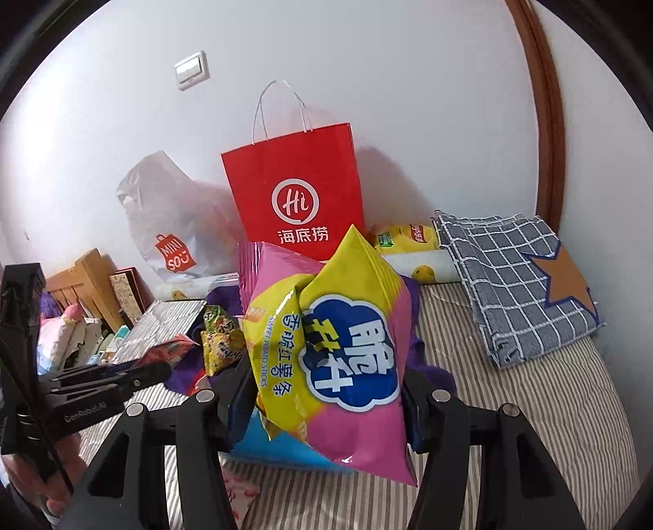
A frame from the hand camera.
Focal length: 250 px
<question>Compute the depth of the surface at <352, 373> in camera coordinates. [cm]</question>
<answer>7.6cm</answer>
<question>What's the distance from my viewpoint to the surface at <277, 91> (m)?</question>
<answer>0.403m</answer>
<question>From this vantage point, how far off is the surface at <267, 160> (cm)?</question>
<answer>37.6cm</answer>
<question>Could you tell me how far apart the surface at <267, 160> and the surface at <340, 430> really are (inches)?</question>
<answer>16.1in</answer>
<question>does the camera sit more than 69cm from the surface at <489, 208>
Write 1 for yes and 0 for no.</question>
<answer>0</answer>
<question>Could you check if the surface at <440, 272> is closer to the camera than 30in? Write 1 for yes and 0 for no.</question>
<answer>1</answer>
